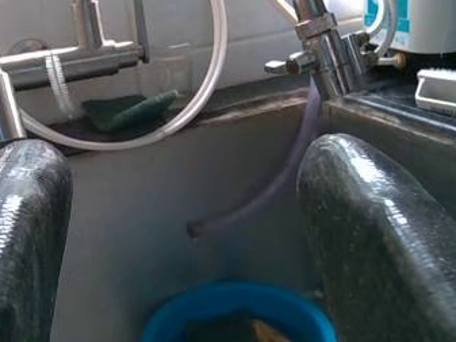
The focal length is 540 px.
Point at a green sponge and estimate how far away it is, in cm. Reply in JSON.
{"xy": [111, 115], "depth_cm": 46.9}
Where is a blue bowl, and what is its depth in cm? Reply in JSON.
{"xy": [283, 308], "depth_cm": 48.3}
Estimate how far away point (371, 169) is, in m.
0.08
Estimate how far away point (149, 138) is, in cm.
44.7
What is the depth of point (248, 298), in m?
0.50
